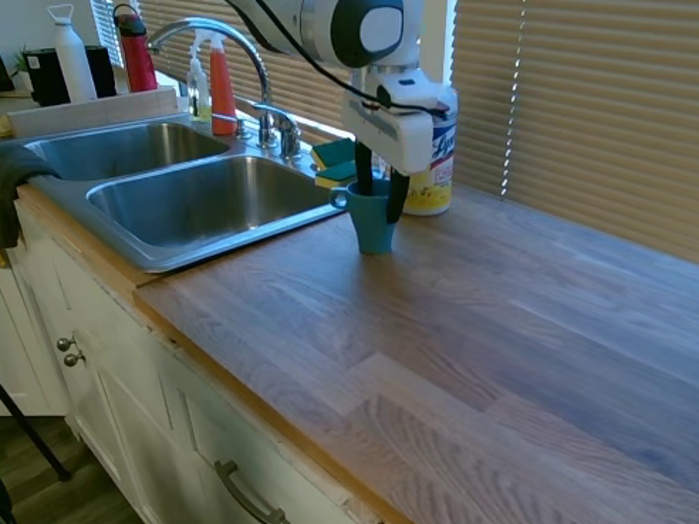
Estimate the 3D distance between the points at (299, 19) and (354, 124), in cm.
21.7
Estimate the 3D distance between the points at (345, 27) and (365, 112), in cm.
19.4
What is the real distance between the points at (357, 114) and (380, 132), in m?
0.071
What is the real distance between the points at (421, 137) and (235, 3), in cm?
25.4
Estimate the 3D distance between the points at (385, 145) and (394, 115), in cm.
6.1
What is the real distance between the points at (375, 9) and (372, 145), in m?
0.205
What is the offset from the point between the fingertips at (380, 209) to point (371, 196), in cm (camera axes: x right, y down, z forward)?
-1.3, -2.4, 2.9
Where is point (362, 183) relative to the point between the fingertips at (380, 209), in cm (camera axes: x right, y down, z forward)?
-2.6, -4.0, 0.8
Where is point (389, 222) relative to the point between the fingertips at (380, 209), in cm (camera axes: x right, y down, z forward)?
1.4, 2.5, -4.1
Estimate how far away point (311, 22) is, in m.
0.591
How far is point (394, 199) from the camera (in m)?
0.774
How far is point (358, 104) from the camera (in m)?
0.785
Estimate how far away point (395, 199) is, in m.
0.775
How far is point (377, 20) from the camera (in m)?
0.596
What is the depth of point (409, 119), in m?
0.677
